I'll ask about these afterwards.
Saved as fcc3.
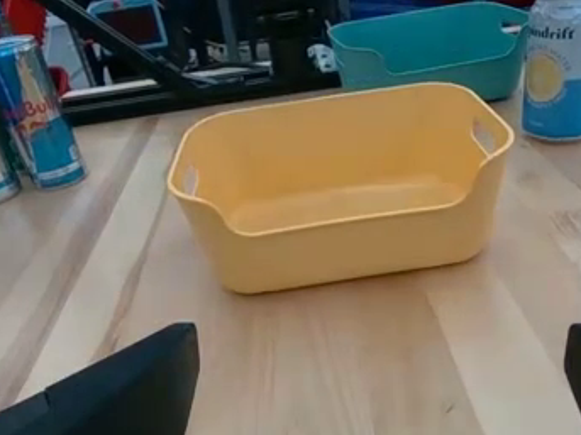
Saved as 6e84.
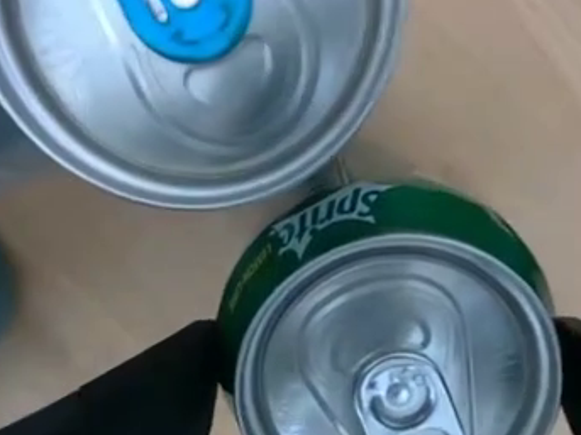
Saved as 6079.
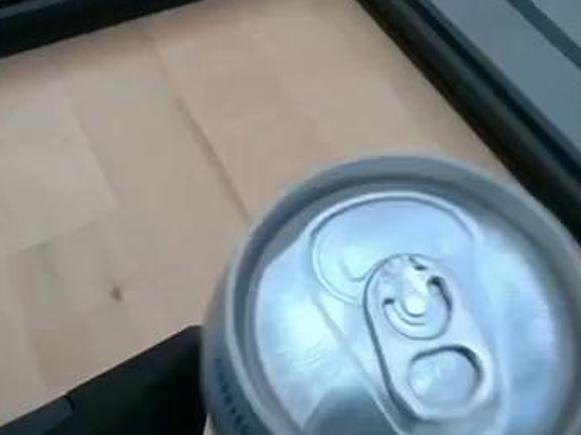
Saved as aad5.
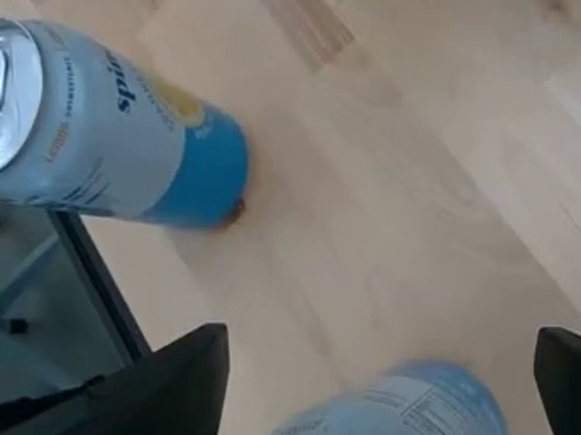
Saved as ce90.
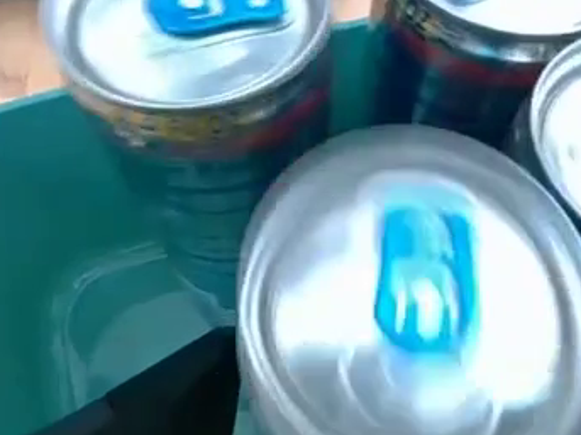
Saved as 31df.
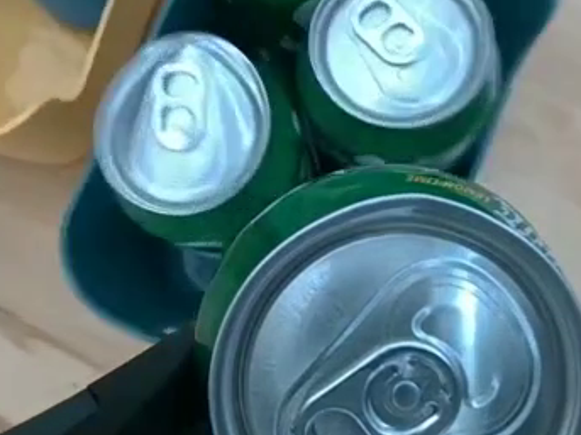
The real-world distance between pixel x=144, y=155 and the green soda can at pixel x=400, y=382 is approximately 118 mm.
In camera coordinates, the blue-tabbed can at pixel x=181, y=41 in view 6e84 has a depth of 69 mm.
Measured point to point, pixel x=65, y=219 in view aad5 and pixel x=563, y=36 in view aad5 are 287 mm apart.
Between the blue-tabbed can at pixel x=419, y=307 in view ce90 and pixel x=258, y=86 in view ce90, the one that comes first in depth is the blue-tabbed can at pixel x=419, y=307 in view ce90.
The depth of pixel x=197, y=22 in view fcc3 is 2772 mm.
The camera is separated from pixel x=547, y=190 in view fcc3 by 405 mm.
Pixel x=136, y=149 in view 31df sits 172 mm from the camera.
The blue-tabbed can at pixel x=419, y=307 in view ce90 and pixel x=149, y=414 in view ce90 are 37 mm apart.
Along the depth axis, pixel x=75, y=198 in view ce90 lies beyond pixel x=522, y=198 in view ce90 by 136 mm.
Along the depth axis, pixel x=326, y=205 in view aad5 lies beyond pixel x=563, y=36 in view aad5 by 39 mm.
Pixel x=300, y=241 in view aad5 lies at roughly 268 mm from the camera.
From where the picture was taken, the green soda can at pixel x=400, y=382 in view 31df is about 79 mm away.
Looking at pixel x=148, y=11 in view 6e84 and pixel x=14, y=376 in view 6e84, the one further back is pixel x=14, y=376 in view 6e84.
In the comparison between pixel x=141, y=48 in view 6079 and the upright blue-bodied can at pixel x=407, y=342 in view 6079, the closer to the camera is the upright blue-bodied can at pixel x=407, y=342 in view 6079.
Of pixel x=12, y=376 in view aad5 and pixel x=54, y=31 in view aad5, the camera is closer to pixel x=54, y=31 in view aad5.
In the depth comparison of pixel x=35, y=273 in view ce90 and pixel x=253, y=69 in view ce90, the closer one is pixel x=253, y=69 in view ce90.
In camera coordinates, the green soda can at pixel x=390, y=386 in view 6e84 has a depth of 85 mm.
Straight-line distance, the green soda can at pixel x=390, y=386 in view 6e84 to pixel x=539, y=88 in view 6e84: 151 mm.
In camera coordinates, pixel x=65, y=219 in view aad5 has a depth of 342 mm.
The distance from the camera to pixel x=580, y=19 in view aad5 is 223 mm.
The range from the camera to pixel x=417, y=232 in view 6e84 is 83 mm.
